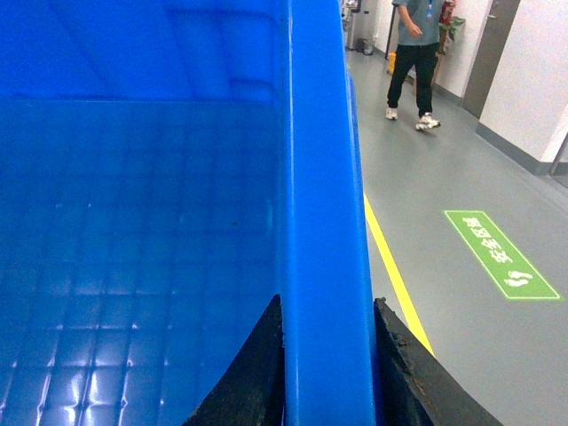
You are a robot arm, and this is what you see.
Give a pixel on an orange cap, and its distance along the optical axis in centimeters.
orange cap not found

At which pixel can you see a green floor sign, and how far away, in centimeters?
[500, 252], 190.6 cm

